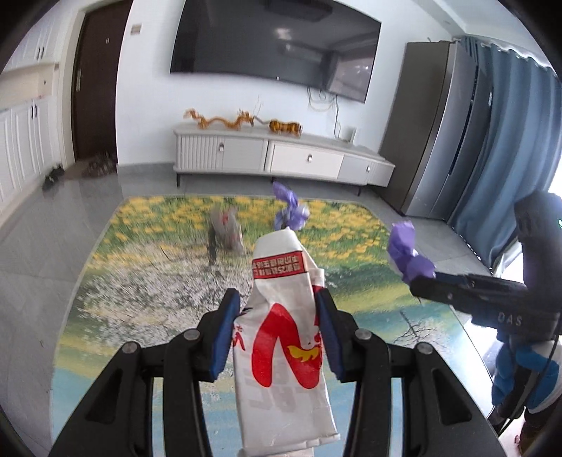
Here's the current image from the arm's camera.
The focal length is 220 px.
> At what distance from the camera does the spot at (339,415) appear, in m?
0.15 m
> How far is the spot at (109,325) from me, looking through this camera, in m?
0.18 m
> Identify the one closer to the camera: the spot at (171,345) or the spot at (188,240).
The spot at (171,345)
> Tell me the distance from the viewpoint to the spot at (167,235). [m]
0.32 m
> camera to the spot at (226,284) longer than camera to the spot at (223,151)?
No
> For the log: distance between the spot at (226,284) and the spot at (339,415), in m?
0.21 m
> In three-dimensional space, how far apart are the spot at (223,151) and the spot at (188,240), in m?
1.16 m
